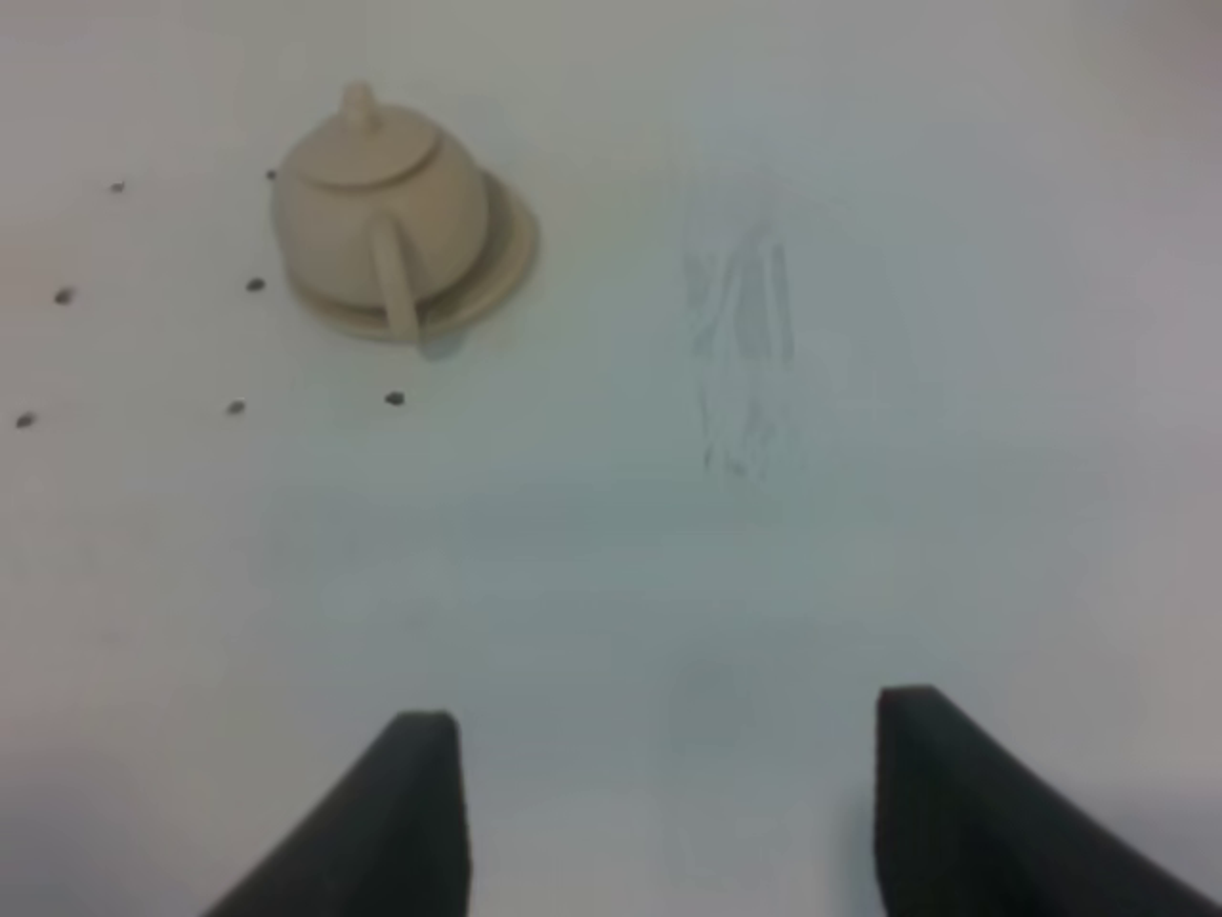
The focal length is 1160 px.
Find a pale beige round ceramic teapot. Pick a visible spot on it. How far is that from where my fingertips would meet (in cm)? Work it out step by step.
Where the fingertips would meet: pixel (639, 751), depth: about 12.0 cm
Pale beige round ceramic teapot: pixel (405, 243), depth: about 45.5 cm
Forward = object depth - fingertip depth = 45.5 - 12.0 = 33.5 cm
Right of the fingertips: about -8.5 cm
Down from the fingertips: about -11.5 cm
Total distance = sqrt(forward^2 + right^2 + down^2) = sqrt(33.5^2 + (-8.5)^2 + (-11.5)^2) = 36.4 cm
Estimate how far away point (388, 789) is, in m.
0.098
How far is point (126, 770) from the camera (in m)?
0.385
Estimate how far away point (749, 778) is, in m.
0.368
